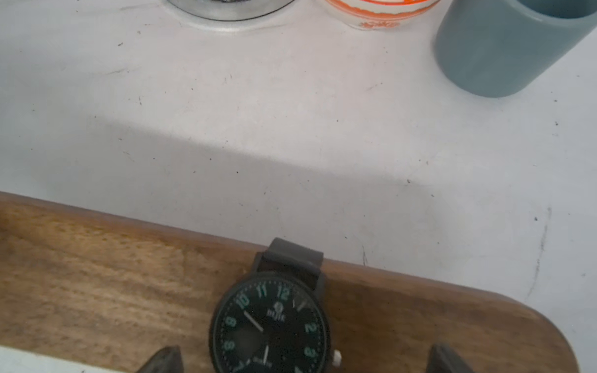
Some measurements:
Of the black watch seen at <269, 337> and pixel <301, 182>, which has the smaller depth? The black watch seen at <269, 337>.
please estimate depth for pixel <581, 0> 19.1 cm.
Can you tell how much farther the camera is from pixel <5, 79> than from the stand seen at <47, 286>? 11.0 cm.
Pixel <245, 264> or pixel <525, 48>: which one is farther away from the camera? Pixel <525, 48>.
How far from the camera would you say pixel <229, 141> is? 22.7 cm.
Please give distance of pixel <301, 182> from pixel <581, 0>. 19.5 cm.
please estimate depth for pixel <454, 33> 21.5 cm.
